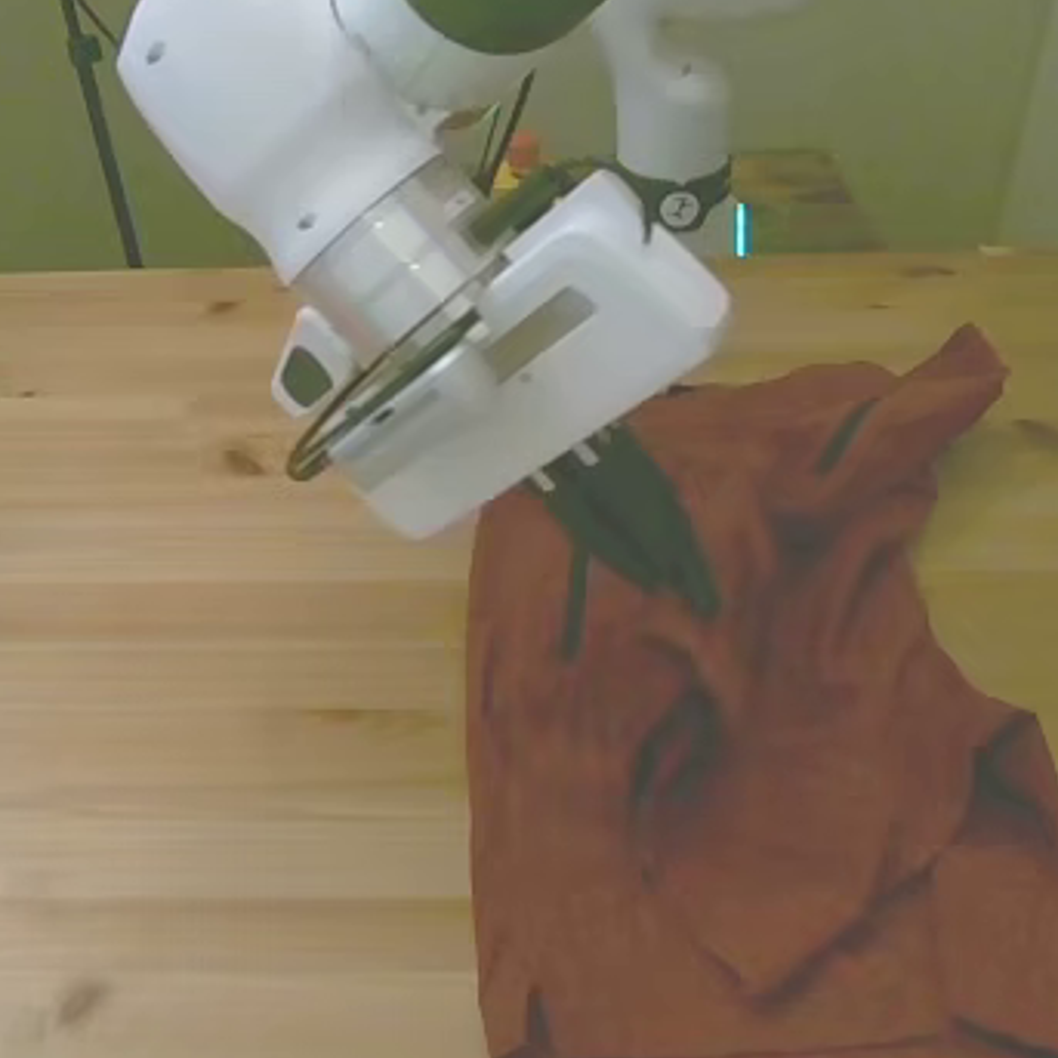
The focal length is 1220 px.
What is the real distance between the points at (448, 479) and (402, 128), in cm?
15.6
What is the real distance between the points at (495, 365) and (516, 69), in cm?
12.2
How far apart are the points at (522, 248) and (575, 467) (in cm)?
10.3
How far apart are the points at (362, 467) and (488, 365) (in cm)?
9.4
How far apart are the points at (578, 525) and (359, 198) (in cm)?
17.2
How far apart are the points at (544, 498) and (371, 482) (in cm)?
8.4
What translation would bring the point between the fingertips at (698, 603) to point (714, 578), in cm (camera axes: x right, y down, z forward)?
0.6, -1.1, -0.2
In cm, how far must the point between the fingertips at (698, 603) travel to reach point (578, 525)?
6.4
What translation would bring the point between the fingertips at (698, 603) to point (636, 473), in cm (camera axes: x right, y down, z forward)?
-2.9, -5.9, -2.0
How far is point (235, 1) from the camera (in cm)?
46.5
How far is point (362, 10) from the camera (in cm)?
49.6
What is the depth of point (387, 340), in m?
0.48
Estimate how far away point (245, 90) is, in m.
0.46
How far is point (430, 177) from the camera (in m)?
0.48
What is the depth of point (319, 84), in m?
0.47
